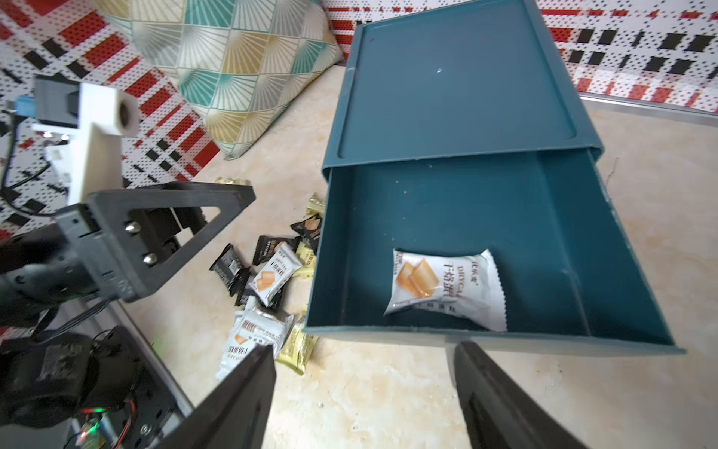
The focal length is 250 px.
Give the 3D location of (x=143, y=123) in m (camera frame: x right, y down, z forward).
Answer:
(-0.476, -0.200, 0.547)

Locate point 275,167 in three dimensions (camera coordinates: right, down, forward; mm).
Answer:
(-190, -112, 557)

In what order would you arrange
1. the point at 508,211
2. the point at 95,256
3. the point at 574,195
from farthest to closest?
the point at 508,211 > the point at 574,195 > the point at 95,256

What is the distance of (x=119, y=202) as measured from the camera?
0.505ft

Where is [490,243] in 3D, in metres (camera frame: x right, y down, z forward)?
(0.110, 0.017, 0.212)

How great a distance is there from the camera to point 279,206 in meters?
0.497

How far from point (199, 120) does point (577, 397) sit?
84.8 centimetres

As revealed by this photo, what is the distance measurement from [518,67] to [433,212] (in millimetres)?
130

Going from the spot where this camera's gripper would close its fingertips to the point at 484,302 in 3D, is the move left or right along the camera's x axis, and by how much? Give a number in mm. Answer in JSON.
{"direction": "right", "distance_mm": 87}

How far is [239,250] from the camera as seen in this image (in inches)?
18.48

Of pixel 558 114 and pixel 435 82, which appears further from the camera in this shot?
pixel 435 82

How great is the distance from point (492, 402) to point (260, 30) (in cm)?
62.2

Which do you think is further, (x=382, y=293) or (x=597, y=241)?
(x=382, y=293)

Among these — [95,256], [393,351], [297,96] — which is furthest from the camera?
[297,96]

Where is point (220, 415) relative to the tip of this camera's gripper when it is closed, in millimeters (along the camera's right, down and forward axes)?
(-36, -5, -32)

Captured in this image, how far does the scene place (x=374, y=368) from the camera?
0.326m

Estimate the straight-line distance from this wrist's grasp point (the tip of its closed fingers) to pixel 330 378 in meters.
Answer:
0.280

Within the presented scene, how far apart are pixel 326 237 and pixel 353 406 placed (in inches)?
9.25

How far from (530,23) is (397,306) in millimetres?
267

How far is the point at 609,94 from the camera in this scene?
469 millimetres

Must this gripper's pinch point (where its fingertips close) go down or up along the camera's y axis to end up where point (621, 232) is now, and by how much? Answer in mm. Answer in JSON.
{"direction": "up", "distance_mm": 45}

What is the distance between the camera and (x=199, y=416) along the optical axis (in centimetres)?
6.2

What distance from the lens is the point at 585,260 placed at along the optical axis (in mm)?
172

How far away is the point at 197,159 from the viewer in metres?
0.662

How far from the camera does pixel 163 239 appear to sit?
6.87 inches

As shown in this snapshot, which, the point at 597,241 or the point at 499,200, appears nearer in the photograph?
the point at 597,241

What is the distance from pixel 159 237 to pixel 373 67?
0.232m
